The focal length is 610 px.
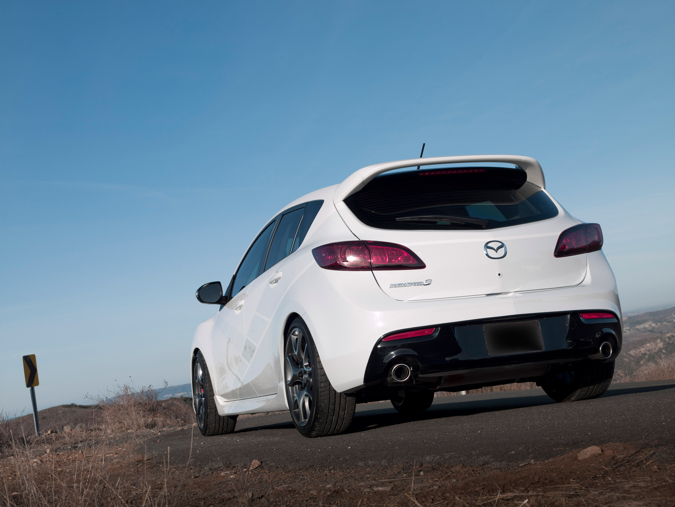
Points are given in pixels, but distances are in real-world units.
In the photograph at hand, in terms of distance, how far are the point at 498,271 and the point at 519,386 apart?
11.2 m

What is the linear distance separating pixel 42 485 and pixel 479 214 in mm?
3291

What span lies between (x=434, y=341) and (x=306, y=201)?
1.78 m

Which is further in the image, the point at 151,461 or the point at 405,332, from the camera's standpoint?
the point at 151,461

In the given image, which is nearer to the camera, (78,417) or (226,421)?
(226,421)

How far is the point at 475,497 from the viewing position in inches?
87.4

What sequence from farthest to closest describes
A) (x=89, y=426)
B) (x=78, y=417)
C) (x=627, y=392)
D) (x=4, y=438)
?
(x=78, y=417)
(x=89, y=426)
(x=4, y=438)
(x=627, y=392)

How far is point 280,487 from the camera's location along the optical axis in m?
2.93

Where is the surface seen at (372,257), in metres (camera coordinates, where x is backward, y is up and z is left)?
(-3.87, -0.02, -0.22)

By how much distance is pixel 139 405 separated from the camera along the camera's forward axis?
14883mm

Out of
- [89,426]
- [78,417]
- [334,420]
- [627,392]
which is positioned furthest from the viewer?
[78,417]

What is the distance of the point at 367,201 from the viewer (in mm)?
4227

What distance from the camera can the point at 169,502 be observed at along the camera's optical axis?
280 centimetres

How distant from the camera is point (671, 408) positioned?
154 inches

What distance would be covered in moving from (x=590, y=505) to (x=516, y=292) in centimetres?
207

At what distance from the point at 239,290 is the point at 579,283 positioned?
10.8ft

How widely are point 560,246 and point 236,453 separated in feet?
9.01

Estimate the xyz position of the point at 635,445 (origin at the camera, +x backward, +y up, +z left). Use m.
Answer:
(-2.76, -0.87, -1.35)

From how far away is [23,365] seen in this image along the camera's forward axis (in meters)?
15.6

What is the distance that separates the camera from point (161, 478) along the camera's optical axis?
364 cm

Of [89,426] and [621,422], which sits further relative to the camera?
[89,426]

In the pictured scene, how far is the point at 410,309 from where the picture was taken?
3.75 meters

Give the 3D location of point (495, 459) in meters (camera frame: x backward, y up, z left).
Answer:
(-2.95, -0.99, -0.76)
